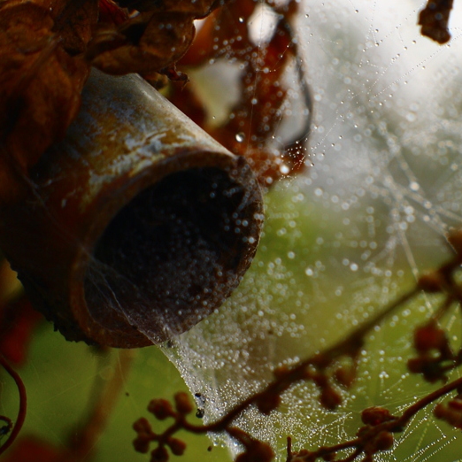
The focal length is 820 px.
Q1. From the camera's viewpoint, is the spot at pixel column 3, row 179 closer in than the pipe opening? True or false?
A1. True

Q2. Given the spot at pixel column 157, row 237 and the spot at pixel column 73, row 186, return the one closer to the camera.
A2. The spot at pixel column 73, row 186

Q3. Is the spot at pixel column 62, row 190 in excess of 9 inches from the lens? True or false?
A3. False

